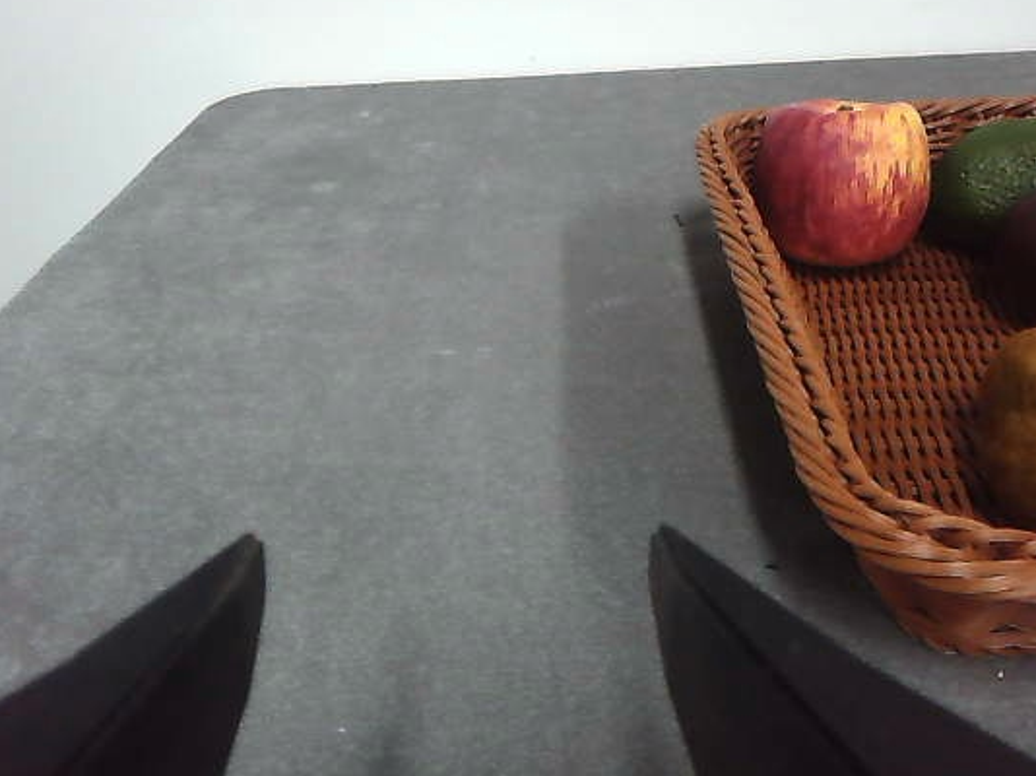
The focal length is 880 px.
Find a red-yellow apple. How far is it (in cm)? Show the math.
Location: (841, 193)
Endpoints: (841, 101), (841, 264)
Size in pixels = 264 - 101 = 163 px
True size ≈ 6.7 cm
Depth = focal length × true size / size in pixels = 880 × 6.7 / 163 = 36.2 cm
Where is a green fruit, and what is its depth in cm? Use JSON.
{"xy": [1003, 160], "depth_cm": 36.4}
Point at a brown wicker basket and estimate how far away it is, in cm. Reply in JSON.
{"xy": [875, 352], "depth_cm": 33.6}
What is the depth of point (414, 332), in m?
0.395
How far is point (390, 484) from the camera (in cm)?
31.1
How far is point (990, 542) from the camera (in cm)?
19.0
